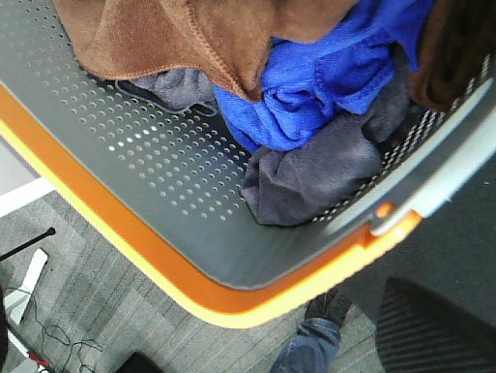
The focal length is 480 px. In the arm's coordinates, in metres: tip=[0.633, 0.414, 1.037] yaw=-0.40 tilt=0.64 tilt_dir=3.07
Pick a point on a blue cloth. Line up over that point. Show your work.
Blue cloth: pixel (330, 64)
Going straight down, the gripper lands at: (405, 83)
Error right in the image ≈ -0.042 m
Error up in the image ≈ 0.005 m
Image right, in the arm's axes = (cos(yaw), sin(yaw)) = (cos(-0.40), sin(-0.40)) = (0.921, -0.389)
Image up, in the arm's axes = (-sin(yaw), cos(yaw)) = (0.389, 0.921)
Move = error right * image right + error up * image up = -0.042 * (0.921, -0.389) + 0.005 * (0.389, 0.921) = (-0.037, 0.021) m
Target = tip + move = (0.633, 0.414) + (-0.037, 0.021) = (0.596, 0.435) m
Distance to move = sqrt((-0.037)^2 + 0.021^2) = 0.043 m
Lined up before moving (within 0.02 m)? 0.043 >= 0.02, so no
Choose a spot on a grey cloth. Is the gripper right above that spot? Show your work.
Grey cloth: pixel (311, 174)
Going straight down, the gripper lands at: (405, 83)
Error right in the image ≈ -0.035 m
Error up in the image ≈ -0.059 m
Image right, in the arm's axes = (cos(yaw), sin(yaw)) = (cos(-0.40), sin(-0.40)) = (0.921, -0.389)
Image up, in the arm's axes = (-sin(yaw), cos(yaw)) = (0.389, 0.921)
Move = error right * image right + error up * image up = -0.035 * (0.921, -0.389) + (-0.059) * (0.389, 0.921) = (-0.055, -0.041) m
Target = tip + move = (0.633, 0.414) + (-0.055, -0.041) = (0.578, 0.373) m
Distance to move = sqrt((-0.055)^2 + (-0.041)^2) = 0.069 m
Lined up (within 0.02 m)? 0.069 >= 0.02, so no
